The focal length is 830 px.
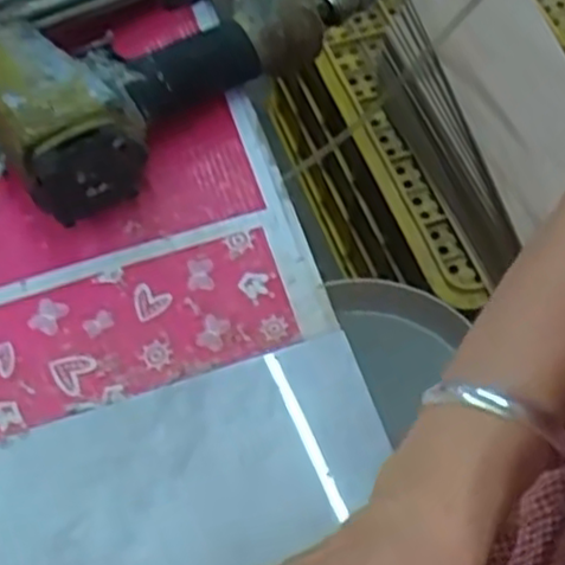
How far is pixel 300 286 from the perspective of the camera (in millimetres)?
434

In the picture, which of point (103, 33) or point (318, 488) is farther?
point (103, 33)

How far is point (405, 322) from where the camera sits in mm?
837

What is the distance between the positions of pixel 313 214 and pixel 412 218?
310 mm

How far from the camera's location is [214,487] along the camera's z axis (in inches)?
14.57

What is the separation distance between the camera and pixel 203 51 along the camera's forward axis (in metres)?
0.47

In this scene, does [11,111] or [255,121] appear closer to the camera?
[11,111]

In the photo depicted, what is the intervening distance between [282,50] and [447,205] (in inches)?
16.78

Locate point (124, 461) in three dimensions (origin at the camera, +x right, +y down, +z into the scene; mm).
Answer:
(-72, 82, 380)

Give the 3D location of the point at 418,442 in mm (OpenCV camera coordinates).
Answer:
(51, 60, 306)

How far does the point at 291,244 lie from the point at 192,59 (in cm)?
11.7

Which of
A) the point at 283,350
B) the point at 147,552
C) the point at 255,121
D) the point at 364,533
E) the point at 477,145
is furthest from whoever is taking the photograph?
the point at 477,145

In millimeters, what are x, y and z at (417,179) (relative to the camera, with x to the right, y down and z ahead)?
(153, -116, 930)

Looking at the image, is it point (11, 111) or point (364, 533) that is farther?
point (11, 111)

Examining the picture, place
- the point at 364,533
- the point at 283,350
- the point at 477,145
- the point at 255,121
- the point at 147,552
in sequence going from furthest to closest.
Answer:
the point at 477,145 > the point at 255,121 > the point at 283,350 > the point at 147,552 > the point at 364,533

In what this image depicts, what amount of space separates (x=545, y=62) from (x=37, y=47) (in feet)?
1.90

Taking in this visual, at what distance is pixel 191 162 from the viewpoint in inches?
18.54

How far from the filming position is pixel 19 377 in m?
0.42

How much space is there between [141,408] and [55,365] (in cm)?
5.5

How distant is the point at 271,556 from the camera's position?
0.36 metres

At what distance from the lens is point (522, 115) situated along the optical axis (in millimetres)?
836

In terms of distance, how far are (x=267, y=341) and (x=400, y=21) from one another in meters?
0.55

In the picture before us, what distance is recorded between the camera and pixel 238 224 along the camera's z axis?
449mm
